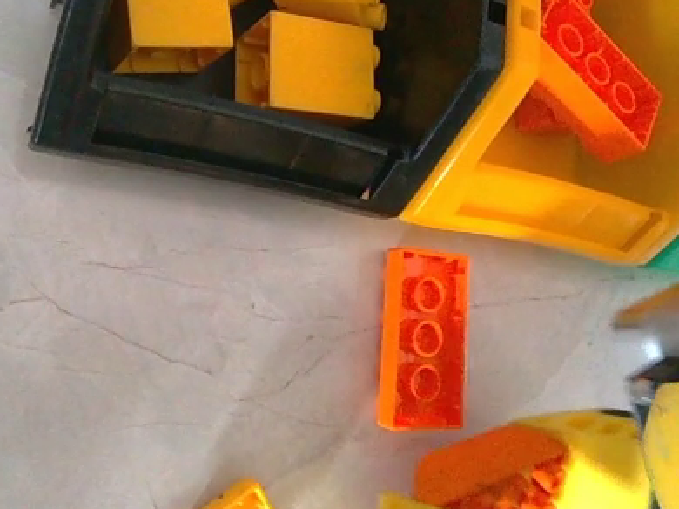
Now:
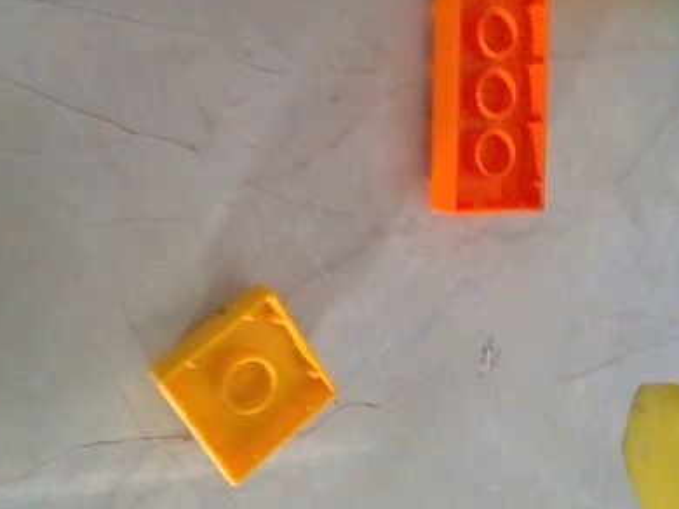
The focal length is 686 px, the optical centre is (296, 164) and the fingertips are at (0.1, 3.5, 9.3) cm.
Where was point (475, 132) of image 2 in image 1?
[410, 367]
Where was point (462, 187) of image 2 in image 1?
[399, 408]
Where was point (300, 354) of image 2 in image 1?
out of view
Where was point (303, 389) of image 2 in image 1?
out of view
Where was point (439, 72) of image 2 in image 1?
[386, 322]
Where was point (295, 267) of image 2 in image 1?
[275, 463]
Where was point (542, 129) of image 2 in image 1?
[461, 365]
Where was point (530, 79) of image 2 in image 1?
[453, 326]
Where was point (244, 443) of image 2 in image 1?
out of view
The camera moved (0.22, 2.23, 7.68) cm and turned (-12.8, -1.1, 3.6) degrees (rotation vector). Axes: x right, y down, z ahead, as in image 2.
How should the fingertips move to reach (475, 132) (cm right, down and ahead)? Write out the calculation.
Same point in image 1: (410, 367)
Lens distortion: small
Without the rotation = (410, 367) rotated by (12.8, 1.1, -3.6) degrees = (426, 201)
Shift in y = 201 - 132 = 69 px
Pixels from centre = 201 - 164 = 37 px
Depth = (focal length · move down - pixels from centre · move ahead) / shift = (686 · 2.23 - 37 · 7.68) / 69 = (1529.78 - 284.16) / 69 = 1245.62 / 69 = 18.1 cm
Right of the camera = (x - centre x) · depth / focal length = (475 - 296) · 18.1 / 686 = 4.7 cm
Down from the camera = (y - centre y) · depth / focal length = (132 - 164) · 18.1 / 686 = -0.8 cm
Offset = (right, down, depth) - fingertips = (4.7, -0.8, 18.1) - (0.1, 3.5, 9.3) = (4.6, -4.3, 8.8) cm
Is that point where the fingertips would close? no
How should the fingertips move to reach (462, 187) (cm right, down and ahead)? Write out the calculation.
Same point in image 1: (399, 408)
Lens distortion: small
Without the rotation = (399, 408) rotated by (12.8, 1.1, -3.6) degrees = (417, 239)
Shift in y = 239 - 187 = 52 px
Pixels from centre = 239 - 164 = 75 px
Depth = (focal length · move down - pixels from centre · move ahead) / shift = (686 · 2.23 - 75 · 7.68) / 52 = (1529.78 - 576) / 52 = 953.78 / 52 = 18.3 cm
Right of the camera = (x - centre x) · depth / focal length = (462 - 296) · 18.3 / 686 = 4.4 cm
Down from the camera = (y - centre y) · depth / focal length = (187 - 164) · 18.3 / 686 = 0.6 cm
Offset = (right, down, depth) - fingertips = (4.4, 0.6, 18.3) - (0.1, 3.5, 9.3) = (4.3, -2.9, 9.0) cm
Is that point where the fingertips would close? no
